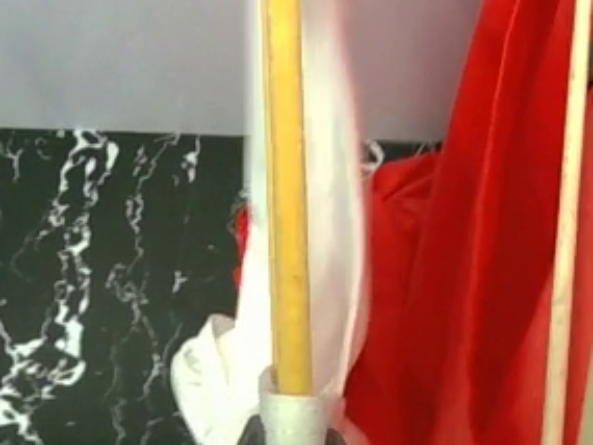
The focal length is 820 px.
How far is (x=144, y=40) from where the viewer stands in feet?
1.90

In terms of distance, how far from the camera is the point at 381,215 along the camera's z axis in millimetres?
560

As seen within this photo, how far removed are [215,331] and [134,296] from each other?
3.12 inches

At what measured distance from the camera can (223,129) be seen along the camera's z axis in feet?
2.15

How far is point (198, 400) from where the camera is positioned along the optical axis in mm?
525

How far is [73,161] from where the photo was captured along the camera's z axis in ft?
2.14

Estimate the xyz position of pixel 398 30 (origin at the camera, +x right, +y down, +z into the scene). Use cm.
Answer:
(6.7, -12.4, 55.4)

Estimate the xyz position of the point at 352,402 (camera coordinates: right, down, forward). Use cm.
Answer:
(3.5, 11.2, 49.6)

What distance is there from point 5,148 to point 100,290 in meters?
0.16

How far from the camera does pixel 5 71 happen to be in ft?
2.03

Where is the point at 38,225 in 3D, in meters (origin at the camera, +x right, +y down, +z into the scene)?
(-0.194, 0.003, 0.620)

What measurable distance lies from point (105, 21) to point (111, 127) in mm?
115

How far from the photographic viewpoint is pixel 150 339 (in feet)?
1.85

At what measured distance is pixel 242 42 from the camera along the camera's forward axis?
57.4 cm

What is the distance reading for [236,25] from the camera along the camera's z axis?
56.2 cm

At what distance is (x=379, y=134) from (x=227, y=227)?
5.52 inches

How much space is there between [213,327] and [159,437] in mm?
81
